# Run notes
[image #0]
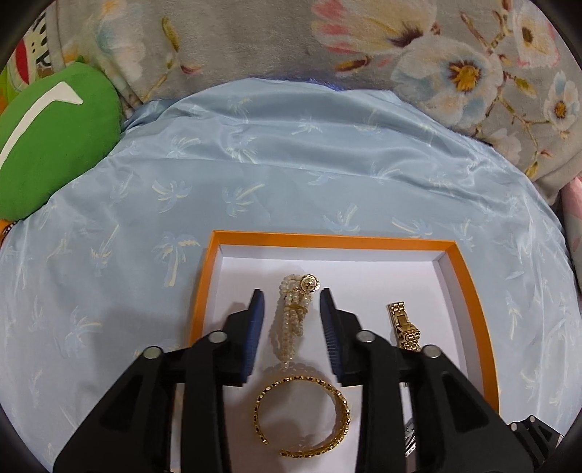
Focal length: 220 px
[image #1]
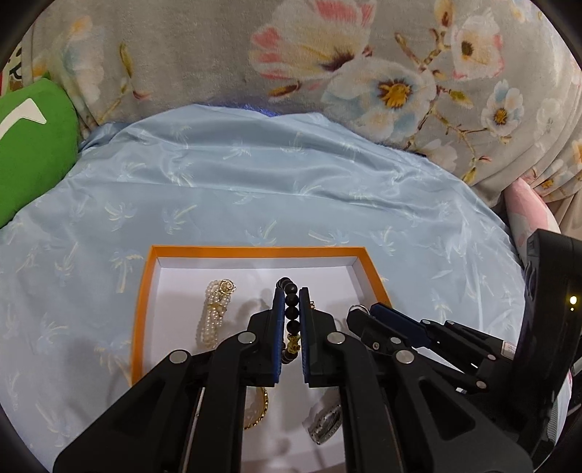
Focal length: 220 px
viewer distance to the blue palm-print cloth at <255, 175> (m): 0.298
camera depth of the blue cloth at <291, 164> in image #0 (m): 0.257
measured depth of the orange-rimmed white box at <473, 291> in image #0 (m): 0.134
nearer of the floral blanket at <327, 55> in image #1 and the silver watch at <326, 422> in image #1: silver watch
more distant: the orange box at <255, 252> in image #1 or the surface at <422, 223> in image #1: surface at <422, 223> in image #1
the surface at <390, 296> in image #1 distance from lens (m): 0.223
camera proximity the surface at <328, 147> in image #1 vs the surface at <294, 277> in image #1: surface at <294, 277> in image #1
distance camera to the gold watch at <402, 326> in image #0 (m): 0.138
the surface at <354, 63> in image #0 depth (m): 0.254
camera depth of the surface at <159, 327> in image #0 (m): 0.129
